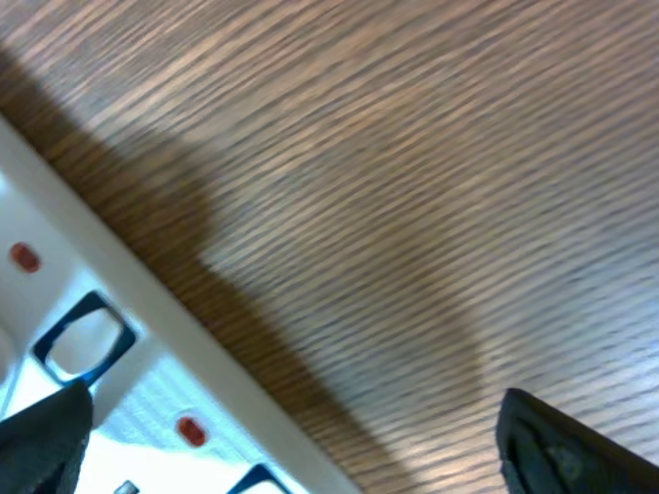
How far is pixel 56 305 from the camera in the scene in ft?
0.32

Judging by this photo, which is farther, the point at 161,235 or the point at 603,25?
the point at 161,235

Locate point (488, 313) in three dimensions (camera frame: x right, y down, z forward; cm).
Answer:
(3.6, 1.5, 10.5)

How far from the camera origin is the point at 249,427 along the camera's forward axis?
0.10m

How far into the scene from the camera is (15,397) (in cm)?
9.5

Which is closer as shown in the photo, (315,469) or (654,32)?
(654,32)

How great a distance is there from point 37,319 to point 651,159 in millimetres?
136

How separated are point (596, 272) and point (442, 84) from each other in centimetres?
5.2

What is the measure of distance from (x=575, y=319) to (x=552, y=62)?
55 millimetres

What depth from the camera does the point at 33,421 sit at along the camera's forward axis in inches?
2.82

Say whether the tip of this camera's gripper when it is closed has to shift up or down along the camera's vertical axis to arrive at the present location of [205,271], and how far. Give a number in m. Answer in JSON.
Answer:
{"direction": "up", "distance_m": 0.028}

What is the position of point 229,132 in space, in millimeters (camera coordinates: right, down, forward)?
(-24, -27, 104)

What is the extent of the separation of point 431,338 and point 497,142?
0.05 meters

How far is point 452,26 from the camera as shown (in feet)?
0.31

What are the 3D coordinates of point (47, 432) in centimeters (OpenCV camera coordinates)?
(-5.0, 3.3, 7.5)

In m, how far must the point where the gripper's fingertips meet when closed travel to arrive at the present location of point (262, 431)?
0.02

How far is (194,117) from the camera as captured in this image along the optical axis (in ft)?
0.34

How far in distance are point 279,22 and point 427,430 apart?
103 millimetres

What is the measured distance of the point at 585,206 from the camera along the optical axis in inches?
3.83

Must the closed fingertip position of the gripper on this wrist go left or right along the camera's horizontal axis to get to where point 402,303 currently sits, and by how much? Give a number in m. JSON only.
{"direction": "right", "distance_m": 0.025}

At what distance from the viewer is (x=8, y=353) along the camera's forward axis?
0.289ft

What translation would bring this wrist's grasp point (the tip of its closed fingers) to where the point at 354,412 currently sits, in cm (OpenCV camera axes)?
(1.4, 0.8, 2.0)

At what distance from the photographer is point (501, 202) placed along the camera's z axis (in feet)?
0.33
